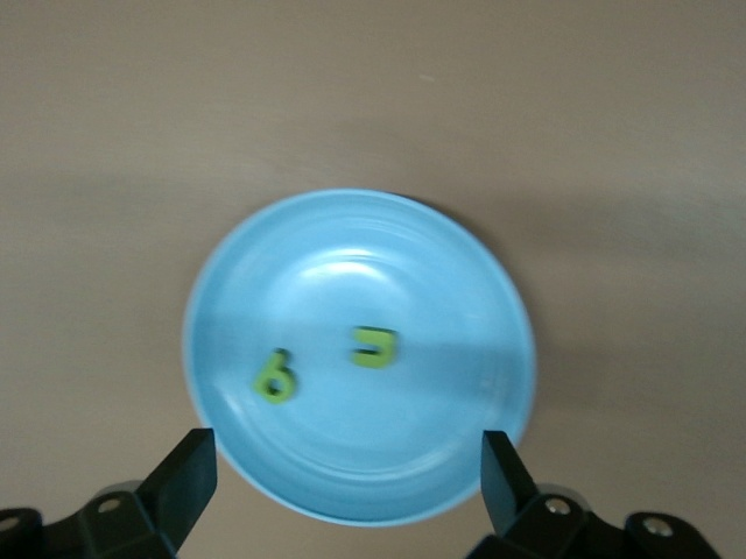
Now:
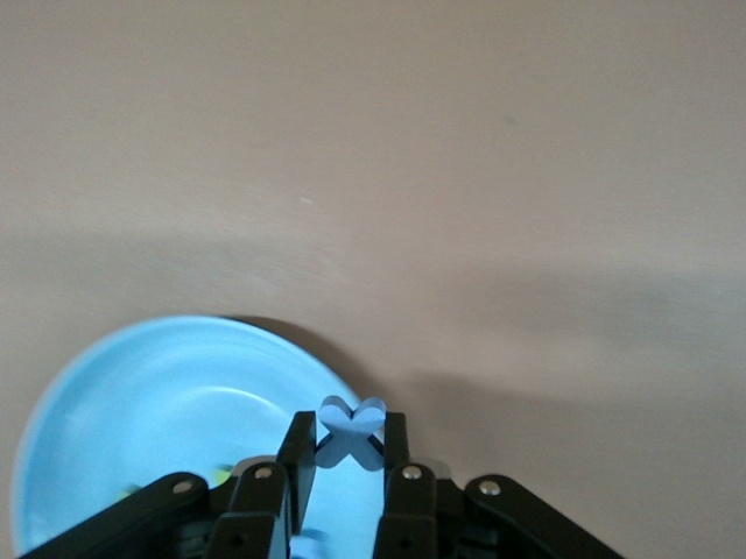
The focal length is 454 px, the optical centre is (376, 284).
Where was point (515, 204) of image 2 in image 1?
[634, 69]
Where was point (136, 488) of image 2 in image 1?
[281, 350]
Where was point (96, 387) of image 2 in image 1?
[242, 261]
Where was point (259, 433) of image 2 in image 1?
[391, 296]
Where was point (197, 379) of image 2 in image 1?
[333, 250]
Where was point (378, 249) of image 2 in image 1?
[498, 122]
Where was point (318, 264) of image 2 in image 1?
[441, 139]
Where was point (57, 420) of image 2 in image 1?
[212, 292]
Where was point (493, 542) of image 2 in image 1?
on the gripper
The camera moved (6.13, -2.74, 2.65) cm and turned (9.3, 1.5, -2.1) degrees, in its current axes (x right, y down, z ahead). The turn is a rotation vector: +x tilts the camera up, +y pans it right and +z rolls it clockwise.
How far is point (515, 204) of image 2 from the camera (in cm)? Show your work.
Same point in image 1: (634, 69)
Lens distortion: small
With the camera's turn undone = (634, 69) rotated by (-9.3, -1.5, 2.1) degrees = (610, 164)
Disparity in x = 610 − 515 = 95 px
Pixels from centre = 610 − 376 = 234 px
Depth = (focal length × move right − pixels from centre × move ahead) ÷ disparity = (454 × 6.13 − 234 × 2.65) ÷ 95 = (2783.02 − 620.1) ÷ 95 = 2162.92 ÷ 95 = 22.8 cm
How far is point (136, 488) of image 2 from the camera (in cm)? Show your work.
Same point in image 1: (281, 350)
Lens distortion: small
With the camera's turn undone = (281, 350) rotated by (-9.3, -1.5, 2.1) degrees = (261, 424)
Disparity in x = 261 − 136 = 125 px
Pixels from centre = 261 − 376 = -115 px
Depth = (focal length × move right − pixels from centre × move ahead) ÷ disparity = (454 × 6.13 − (-115) × 2.65) ÷ 125 = (2783.02 − (-304.75)) ÷ 125 = 3087.77 ÷ 125 = 24.7 cm
